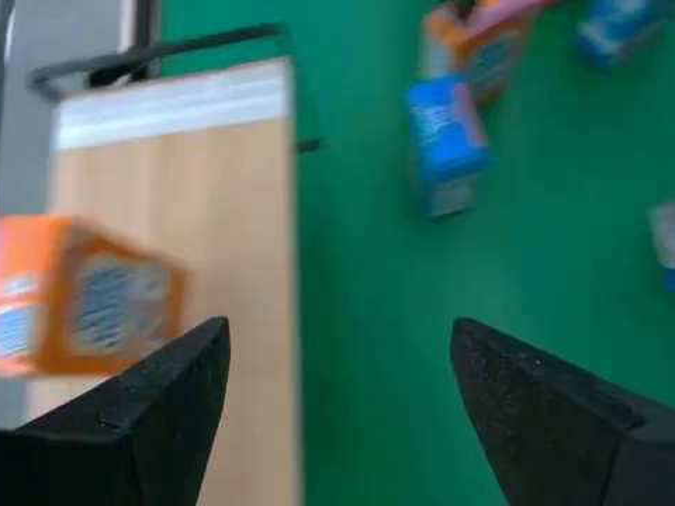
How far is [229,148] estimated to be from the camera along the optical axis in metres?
0.331

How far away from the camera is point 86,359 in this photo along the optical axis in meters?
0.212

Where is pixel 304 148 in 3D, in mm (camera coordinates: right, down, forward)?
(-36, -111, 484)

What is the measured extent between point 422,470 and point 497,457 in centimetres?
34.6

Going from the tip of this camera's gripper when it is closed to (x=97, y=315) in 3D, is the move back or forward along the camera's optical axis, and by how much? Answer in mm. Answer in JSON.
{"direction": "forward", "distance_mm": 108}

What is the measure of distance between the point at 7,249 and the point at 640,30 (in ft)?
1.672

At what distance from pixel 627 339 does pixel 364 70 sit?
35.9cm

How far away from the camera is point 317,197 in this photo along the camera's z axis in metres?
0.471

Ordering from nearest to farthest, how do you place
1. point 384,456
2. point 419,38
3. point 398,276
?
point 384,456
point 398,276
point 419,38

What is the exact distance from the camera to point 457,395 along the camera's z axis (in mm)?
410

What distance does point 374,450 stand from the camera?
1.334 feet

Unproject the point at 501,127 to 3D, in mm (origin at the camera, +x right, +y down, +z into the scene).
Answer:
(160, -124, 464)

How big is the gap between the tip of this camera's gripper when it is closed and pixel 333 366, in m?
0.330

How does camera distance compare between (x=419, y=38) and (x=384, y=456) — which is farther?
(x=419, y=38)

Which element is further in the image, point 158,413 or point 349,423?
point 349,423

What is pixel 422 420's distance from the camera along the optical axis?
408 mm

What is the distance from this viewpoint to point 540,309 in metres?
0.418

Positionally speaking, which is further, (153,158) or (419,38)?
(419,38)

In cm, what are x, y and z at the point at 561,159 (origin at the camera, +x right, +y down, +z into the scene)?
(21.1, -8.9, 44.9)

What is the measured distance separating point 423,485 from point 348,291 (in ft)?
0.597

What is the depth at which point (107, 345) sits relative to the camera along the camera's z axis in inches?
8.92

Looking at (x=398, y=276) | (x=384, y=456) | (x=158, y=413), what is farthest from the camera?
(x=398, y=276)

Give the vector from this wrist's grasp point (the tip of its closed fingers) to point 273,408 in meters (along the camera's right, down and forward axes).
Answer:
(-0.042, 0.078, 0.174)

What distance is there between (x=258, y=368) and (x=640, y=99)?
435 millimetres

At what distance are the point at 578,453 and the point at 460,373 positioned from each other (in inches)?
1.43

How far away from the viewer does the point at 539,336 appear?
41.3 centimetres

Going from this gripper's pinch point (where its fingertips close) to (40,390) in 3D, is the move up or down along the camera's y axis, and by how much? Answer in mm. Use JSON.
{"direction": "down", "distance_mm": 77}
